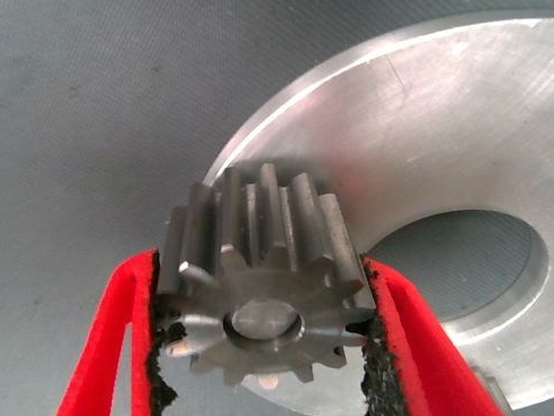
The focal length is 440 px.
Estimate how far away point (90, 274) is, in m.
0.128
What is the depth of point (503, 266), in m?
0.122
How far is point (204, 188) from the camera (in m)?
0.096
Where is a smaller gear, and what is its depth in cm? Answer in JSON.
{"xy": [262, 283], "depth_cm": 7.9}
